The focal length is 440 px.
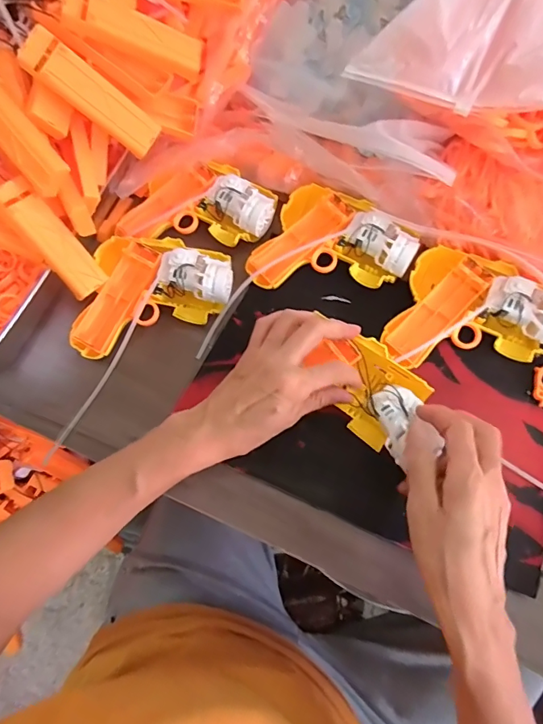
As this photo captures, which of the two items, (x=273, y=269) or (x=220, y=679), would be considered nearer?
(x=220, y=679)

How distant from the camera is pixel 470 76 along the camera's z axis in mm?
329

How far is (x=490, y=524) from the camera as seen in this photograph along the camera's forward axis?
0.926 ft

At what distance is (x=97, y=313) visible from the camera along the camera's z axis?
16.22 inches

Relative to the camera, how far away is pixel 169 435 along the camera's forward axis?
328 mm

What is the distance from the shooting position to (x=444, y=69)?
12.95 inches

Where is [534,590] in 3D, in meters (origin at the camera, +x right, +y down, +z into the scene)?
(0.199, 0.173, 0.335)

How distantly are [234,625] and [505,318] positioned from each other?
0.378 meters

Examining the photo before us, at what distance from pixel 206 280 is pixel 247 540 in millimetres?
313

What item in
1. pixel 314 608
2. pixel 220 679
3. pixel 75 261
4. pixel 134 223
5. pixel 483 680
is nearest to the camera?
pixel 483 680

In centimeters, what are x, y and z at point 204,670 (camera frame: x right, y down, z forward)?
(-5.0, 23.1, 33.1)

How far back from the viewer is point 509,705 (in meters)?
0.258

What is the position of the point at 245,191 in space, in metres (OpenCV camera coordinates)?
(-0.026, -0.172, 0.435)

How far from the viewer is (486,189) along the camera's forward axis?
0.369 m

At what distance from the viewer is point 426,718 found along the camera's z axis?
0.428 m

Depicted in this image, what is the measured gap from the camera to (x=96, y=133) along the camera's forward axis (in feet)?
1.286

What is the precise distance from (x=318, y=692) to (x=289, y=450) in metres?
0.207

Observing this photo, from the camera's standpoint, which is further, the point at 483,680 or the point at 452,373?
the point at 452,373

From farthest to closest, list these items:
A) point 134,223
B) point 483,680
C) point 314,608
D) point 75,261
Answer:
point 314,608 > point 134,223 > point 75,261 > point 483,680

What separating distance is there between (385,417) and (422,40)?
0.953 feet

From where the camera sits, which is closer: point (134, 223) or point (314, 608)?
point (134, 223)

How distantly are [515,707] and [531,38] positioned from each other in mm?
435

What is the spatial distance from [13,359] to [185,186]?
0.242 m
